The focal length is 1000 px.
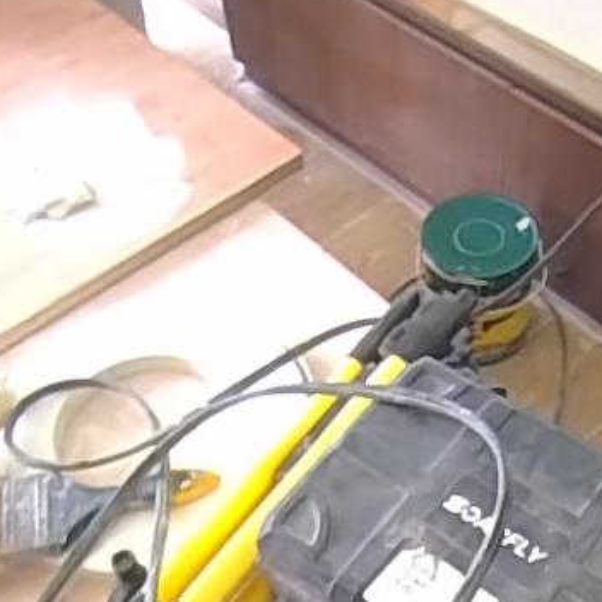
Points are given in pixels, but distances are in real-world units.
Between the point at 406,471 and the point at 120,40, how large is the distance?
0.756 m

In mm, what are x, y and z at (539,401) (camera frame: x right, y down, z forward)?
(381, 159, 1569)

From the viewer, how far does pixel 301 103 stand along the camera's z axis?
1.941 metres

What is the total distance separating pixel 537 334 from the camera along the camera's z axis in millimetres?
1599

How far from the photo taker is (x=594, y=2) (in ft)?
5.191

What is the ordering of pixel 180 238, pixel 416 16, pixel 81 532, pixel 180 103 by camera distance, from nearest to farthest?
pixel 81 532, pixel 180 238, pixel 180 103, pixel 416 16

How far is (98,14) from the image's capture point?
1269 mm

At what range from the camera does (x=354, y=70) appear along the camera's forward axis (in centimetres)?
174.2

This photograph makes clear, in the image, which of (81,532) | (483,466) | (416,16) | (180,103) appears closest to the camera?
(483,466)

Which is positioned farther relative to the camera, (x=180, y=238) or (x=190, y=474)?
(x=180, y=238)

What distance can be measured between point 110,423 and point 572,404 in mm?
822

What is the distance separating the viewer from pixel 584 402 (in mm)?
1479

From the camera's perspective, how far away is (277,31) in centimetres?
187.8

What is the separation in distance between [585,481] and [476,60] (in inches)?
37.55

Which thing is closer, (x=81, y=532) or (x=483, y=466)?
(x=483, y=466)

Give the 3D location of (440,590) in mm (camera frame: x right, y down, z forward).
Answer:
(87, 181, 605)

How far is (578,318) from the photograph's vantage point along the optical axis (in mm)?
1566

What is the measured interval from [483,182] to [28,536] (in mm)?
1025

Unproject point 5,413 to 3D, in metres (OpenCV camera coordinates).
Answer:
(-0.249, 0.097, 0.869)

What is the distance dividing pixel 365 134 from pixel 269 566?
1.257 m

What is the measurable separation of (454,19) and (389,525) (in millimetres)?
1004

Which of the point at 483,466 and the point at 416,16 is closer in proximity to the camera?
the point at 483,466

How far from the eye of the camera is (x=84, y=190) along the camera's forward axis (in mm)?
1063
